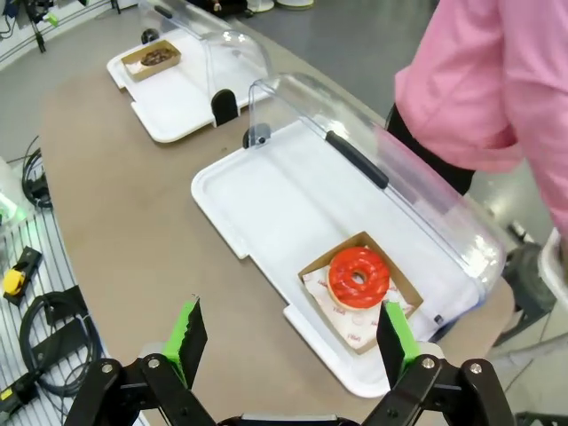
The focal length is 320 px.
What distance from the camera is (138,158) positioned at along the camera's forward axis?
1.950 feet

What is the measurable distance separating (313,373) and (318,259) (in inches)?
6.45

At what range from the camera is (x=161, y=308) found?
44.8 centimetres

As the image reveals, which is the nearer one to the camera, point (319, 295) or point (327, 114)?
point (327, 114)

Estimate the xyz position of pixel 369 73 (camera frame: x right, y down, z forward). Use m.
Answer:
(0.638, -1.099, 2.183)

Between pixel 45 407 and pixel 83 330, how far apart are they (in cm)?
20.9

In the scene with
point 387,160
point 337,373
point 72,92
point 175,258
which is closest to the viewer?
point 387,160

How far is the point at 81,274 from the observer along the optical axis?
0.47m

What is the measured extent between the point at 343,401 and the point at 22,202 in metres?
0.91

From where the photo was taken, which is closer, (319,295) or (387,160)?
(387,160)

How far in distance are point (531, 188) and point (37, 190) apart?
2644mm

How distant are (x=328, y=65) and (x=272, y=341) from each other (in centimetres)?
224.8

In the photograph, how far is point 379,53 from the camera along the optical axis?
7.737 ft

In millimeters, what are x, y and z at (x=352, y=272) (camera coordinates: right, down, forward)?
(99, 75, 454)

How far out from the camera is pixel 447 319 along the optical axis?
421 millimetres

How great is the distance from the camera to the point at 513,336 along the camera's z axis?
1.20m

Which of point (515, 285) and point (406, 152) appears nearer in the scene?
point (406, 152)

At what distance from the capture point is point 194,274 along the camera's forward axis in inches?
18.81

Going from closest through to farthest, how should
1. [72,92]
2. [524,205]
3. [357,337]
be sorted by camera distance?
[357,337] < [72,92] < [524,205]

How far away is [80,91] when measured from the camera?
2.371 feet

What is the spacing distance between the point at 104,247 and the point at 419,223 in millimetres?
488

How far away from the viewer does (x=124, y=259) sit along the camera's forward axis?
48.5 cm

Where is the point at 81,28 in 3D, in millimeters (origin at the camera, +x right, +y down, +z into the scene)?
(-2192, -2060, 2522)
